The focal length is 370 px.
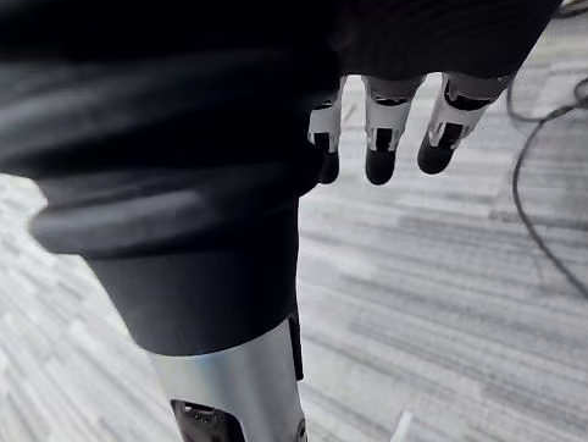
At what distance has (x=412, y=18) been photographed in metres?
0.063

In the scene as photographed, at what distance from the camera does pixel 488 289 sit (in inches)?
19.01

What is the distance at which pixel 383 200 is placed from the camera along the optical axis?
662 millimetres

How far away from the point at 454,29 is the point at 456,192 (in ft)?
1.880

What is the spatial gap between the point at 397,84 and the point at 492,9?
62mm

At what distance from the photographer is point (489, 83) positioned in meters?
0.118

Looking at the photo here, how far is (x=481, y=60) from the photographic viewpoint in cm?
8.2

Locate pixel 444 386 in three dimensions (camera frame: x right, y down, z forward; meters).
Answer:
(0.197, 0.215, 0.447)

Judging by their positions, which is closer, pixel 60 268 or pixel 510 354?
pixel 510 354

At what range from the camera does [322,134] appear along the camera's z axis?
14.7 cm

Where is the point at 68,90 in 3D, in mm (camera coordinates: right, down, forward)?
(-24, -14, 43)

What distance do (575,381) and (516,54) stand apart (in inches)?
17.88

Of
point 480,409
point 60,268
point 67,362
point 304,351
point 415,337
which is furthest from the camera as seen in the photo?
point 60,268

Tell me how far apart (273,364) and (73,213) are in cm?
3.6

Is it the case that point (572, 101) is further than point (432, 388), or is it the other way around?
point (572, 101)

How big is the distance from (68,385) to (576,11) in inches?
50.89

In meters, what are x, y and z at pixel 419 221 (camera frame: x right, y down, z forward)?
(0.208, 0.001, 0.596)

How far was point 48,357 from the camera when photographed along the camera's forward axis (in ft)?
3.220

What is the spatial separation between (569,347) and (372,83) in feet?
1.458

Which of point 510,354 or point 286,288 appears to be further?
point 510,354

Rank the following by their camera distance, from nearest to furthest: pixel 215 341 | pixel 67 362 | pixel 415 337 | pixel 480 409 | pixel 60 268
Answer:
pixel 215 341, pixel 480 409, pixel 415 337, pixel 67 362, pixel 60 268

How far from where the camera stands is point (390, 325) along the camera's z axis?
0.533 m

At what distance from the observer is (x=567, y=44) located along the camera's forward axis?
58.8 cm
